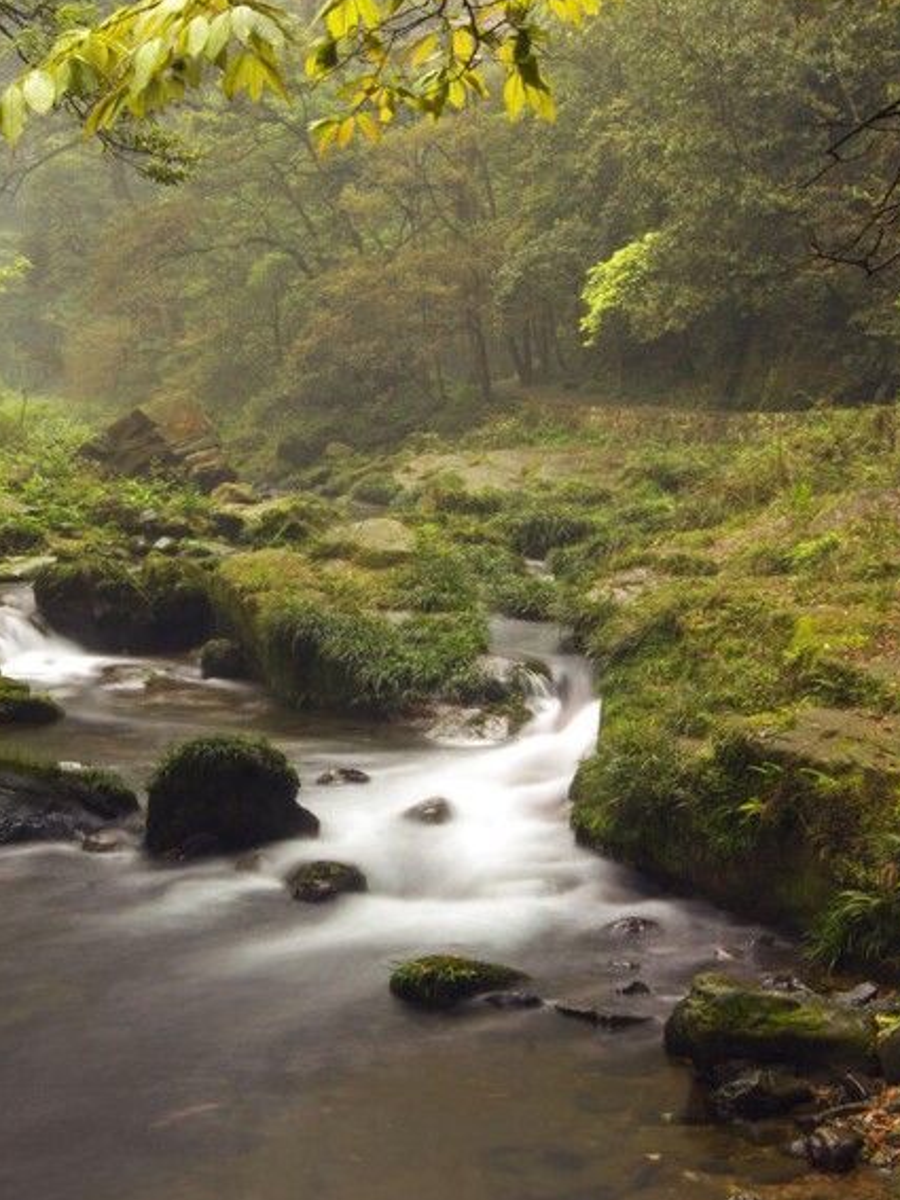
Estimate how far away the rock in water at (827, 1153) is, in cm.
582.8
